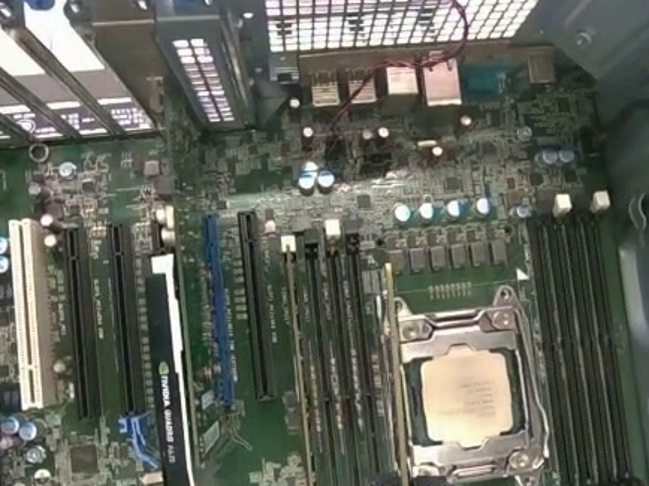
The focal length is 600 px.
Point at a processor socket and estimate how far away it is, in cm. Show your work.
Location: (476, 408)
Opposite edges: (465, 311), (484, 479)
Size in the image = sqrt((484 - 465)^2 + (479 - 311)^2) = 169 px
True size: about 8.2 cm
Depth = focal length * true size / size in the image = 600 * 8.2 / 169 = 29.1 cm
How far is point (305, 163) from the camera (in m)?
0.29
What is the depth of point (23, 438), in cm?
26.5
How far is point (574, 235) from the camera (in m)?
0.30
